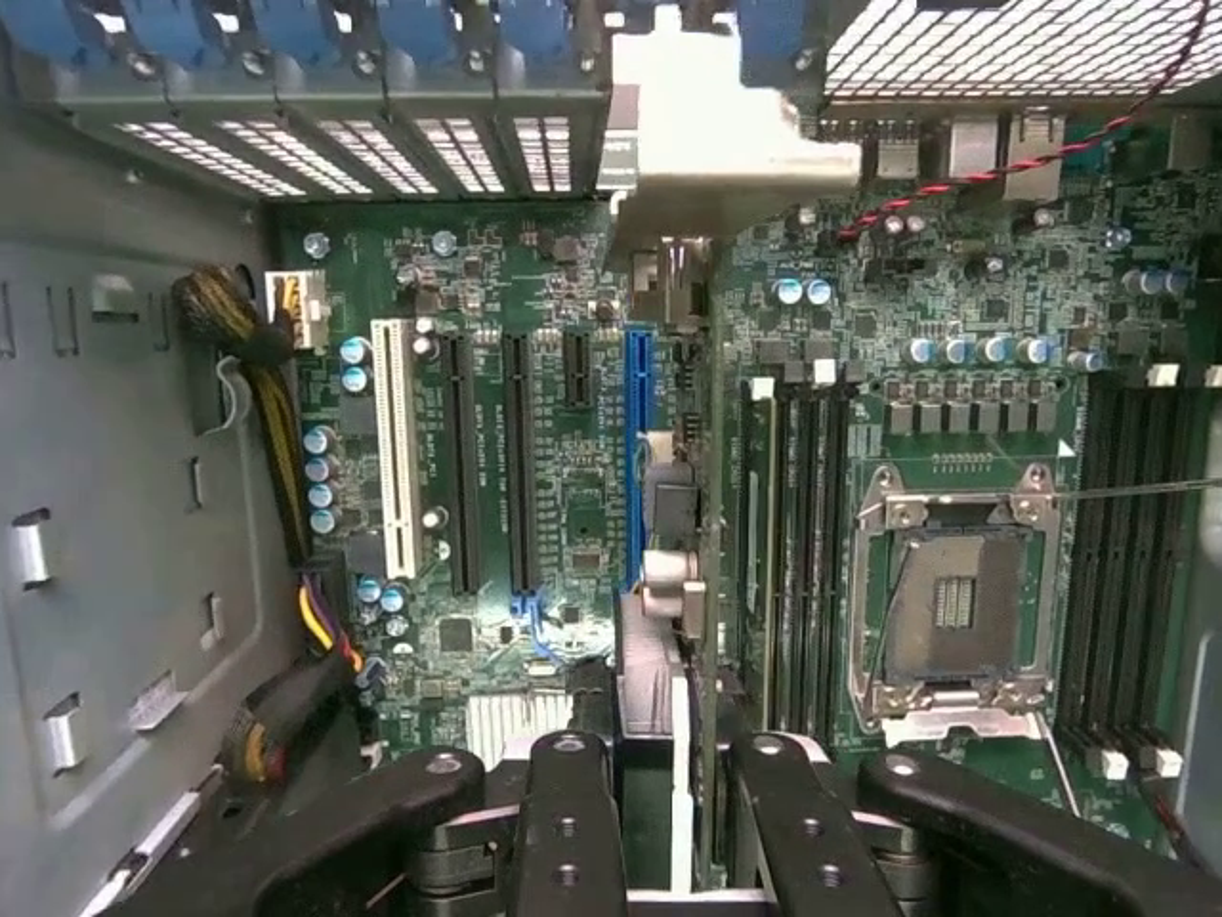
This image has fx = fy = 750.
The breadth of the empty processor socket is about 0.078 metres.
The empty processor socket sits 0.275 metres from the camera.
